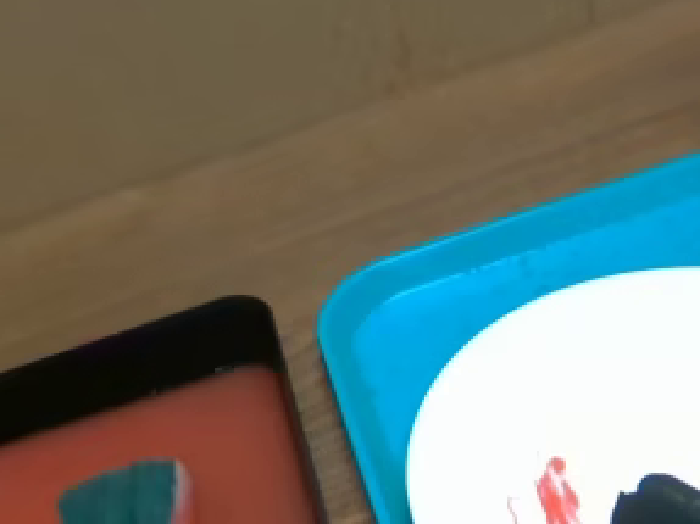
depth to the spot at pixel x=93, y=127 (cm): 59.1
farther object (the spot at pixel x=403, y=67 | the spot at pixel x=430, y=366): spot at pixel x=403, y=67
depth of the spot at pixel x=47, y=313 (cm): 48.5
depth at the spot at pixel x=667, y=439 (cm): 29.6
